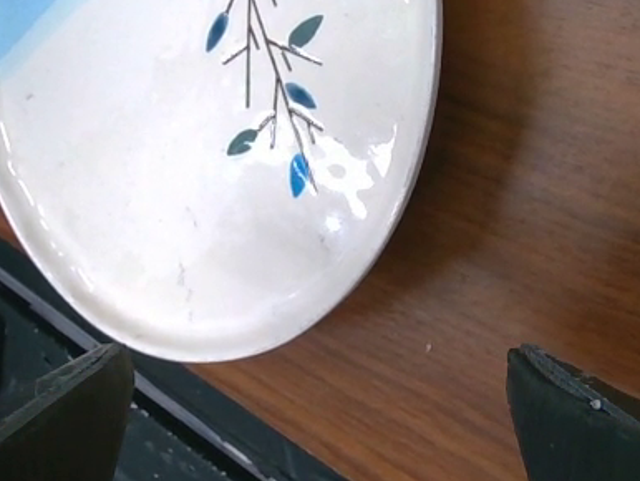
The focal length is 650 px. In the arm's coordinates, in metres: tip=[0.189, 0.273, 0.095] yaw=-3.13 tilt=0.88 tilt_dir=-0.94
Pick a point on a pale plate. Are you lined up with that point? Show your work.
Pale plate: pixel (199, 198)
Going straight down, the gripper lands at: (462, 292)
Offset right in the picture ~ -0.079 m
Offset up in the picture ~ 0.030 m
Picture right, in the arm's axes = (cos(yaw), sin(yaw)) = (cos(-3.13), sin(-3.13)) = (-1.000, -0.012)
Picture up, in the arm's axes = (-sin(yaw), cos(yaw)) = (0.012, -1.000)
Move = offset right * picture right + offset up * picture up = -0.079 * (-1.000, -0.012) + 0.030 * (0.012, -1.000) = (0.079, -0.029) m
Goal = tip + move = (0.189, 0.273) + (0.079, -0.029) = (0.268, 0.244) m
Distance to move = sqrt(0.079**2 + (-0.029)**2) = 0.084 m
Lined up (within 0.02 m)? 0.084 >= 0.02, so no
